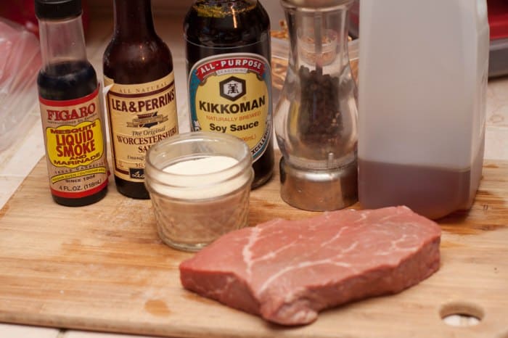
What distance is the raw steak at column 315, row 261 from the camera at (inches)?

31.0

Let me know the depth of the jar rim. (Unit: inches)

35.2

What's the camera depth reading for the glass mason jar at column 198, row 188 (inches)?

32.9

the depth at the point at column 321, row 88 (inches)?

34.5

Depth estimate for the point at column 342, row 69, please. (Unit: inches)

34.7

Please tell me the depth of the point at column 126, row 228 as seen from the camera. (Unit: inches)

34.9

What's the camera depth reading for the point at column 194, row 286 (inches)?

31.7

